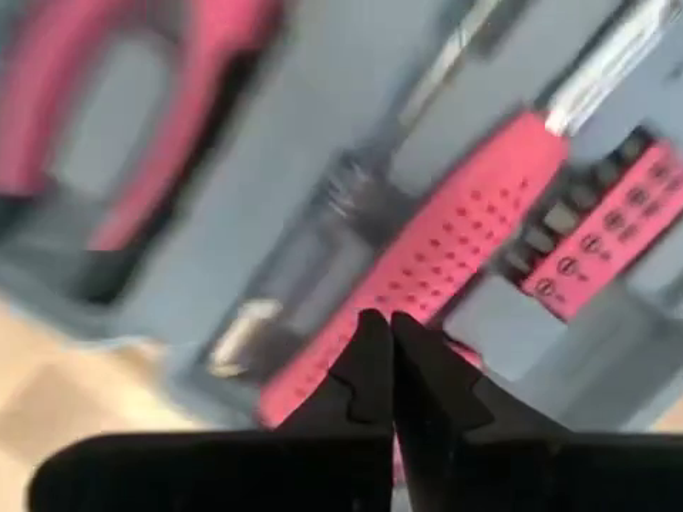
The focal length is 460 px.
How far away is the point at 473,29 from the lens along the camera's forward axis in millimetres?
105

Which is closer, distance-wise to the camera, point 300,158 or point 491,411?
point 491,411

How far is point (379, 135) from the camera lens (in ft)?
0.373

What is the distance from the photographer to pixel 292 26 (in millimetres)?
106

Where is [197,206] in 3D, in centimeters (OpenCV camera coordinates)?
(-3.8, -1.3, 12.1)

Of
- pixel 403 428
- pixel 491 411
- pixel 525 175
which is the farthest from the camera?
pixel 525 175

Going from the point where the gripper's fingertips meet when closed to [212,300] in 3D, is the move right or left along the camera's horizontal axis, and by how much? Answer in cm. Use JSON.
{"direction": "left", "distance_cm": 4.8}

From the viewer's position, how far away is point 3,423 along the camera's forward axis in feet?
0.561

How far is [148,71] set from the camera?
4.44 inches

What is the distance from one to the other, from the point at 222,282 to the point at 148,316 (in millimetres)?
25

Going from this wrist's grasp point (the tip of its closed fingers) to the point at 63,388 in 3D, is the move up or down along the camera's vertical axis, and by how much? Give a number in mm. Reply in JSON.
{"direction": "down", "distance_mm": 28}

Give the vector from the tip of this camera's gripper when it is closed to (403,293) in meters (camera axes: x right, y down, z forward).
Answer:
(0.004, -0.009, 0.010)

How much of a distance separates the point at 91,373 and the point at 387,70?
14.0 cm

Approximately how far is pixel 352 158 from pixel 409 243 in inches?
1.01

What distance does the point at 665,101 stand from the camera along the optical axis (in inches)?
4.35

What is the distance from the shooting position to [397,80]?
0.358 ft

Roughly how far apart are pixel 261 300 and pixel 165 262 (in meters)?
0.028

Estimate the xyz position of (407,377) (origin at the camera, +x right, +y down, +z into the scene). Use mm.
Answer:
(12, 22, 83)

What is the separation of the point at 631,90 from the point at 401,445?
0.098 metres

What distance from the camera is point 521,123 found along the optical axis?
0.108 metres

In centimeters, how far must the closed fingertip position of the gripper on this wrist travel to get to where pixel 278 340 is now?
3.9

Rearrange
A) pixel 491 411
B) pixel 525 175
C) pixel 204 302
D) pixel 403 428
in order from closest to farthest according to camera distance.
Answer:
pixel 491 411 < pixel 403 428 < pixel 525 175 < pixel 204 302

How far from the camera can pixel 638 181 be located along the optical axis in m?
0.114

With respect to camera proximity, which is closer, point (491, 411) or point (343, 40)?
point (491, 411)

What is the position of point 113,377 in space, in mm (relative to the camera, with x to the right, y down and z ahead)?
(-79, 42, 161)

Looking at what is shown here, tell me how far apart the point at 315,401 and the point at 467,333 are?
71 millimetres

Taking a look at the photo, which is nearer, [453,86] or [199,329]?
[453,86]
